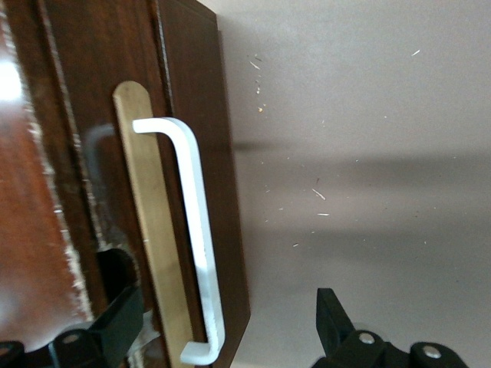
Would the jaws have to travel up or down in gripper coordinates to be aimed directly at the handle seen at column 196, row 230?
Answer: up
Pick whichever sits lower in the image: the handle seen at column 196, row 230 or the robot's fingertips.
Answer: the robot's fingertips
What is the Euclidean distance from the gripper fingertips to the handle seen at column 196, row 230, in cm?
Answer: 4.3 centimetres
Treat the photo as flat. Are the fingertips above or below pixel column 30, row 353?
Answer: above
